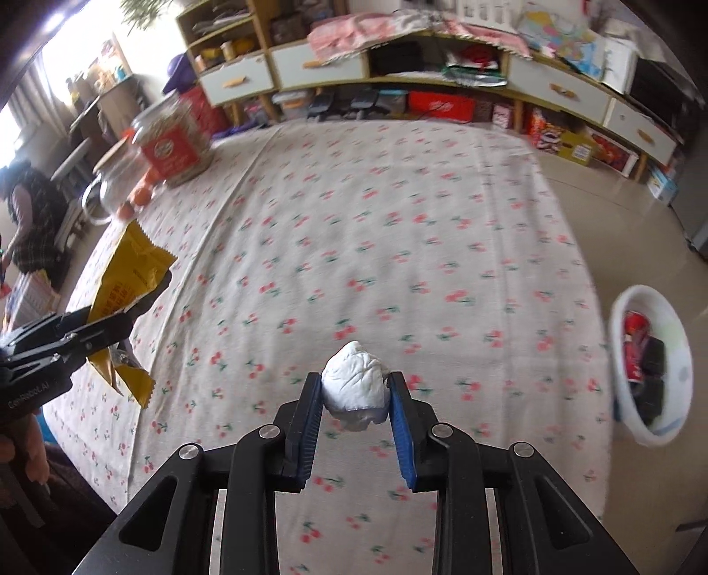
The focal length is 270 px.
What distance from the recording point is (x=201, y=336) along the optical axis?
0.213 metres

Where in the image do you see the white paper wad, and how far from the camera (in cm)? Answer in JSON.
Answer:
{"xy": [354, 389], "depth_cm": 10.6}

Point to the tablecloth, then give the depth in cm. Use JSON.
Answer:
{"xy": [354, 229], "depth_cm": 24.2}

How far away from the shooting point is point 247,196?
0.946 feet

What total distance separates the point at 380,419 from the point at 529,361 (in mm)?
131

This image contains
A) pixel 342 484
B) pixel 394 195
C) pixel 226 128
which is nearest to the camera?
pixel 342 484

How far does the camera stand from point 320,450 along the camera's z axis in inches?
6.42

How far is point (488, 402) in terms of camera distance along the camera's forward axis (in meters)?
0.161

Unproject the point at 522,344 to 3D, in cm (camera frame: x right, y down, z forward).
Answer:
(12.3, 2.4, 17.4)

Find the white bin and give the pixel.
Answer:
[648, 367]

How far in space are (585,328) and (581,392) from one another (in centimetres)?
5.8

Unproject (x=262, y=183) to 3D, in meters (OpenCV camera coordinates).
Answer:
(-0.115, -0.158, 0.296)

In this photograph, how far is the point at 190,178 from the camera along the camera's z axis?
33.9 centimetres

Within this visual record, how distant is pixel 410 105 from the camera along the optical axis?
88.9 centimetres

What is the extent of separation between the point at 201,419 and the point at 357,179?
0.915 feet

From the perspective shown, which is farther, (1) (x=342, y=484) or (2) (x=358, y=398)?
(1) (x=342, y=484)

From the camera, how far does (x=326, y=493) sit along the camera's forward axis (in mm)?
148

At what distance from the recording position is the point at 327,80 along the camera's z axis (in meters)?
0.805

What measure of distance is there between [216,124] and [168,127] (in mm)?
1184

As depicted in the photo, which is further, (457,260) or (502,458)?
(457,260)
